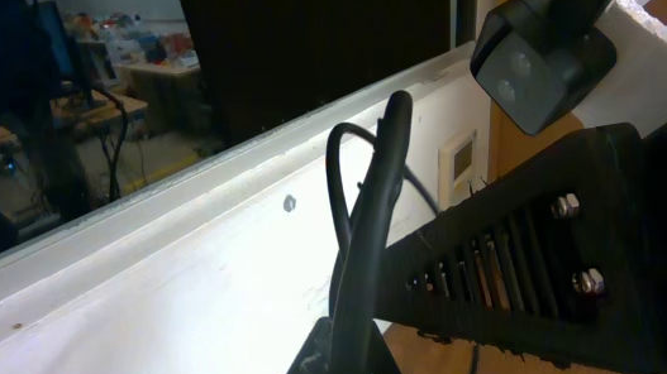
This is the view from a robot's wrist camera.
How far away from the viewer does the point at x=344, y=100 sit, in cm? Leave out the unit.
54.7
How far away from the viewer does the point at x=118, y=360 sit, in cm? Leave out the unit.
32.6
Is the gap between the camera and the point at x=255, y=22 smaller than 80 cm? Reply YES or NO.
NO
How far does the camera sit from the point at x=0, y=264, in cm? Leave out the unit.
29.6
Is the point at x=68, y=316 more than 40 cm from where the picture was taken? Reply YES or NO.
NO
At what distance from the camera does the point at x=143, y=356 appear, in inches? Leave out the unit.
13.5
